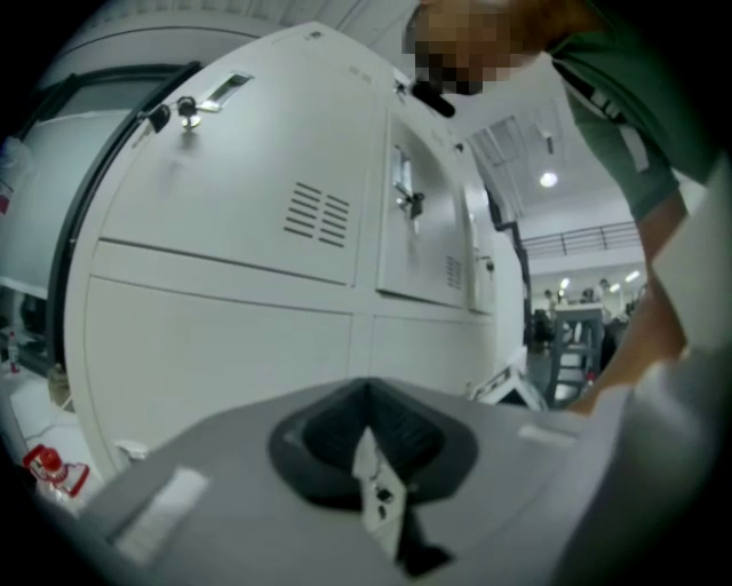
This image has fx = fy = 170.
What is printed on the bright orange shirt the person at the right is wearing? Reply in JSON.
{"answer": null, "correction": "The person's shirt is green, not bright orange."}
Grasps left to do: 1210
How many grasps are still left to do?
1210 grasps
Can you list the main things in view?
In view are pale metal lockers with keys in their locks, a person leaning in at the right, a red-topped container at the lower left, a railing and ceiling lights in the background, and part of a grey gripper in front.
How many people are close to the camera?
There is one person close to the camera.
Is the spot at pixel [466, 313] farther from the camera than the latch at [407, 197]?
Yes
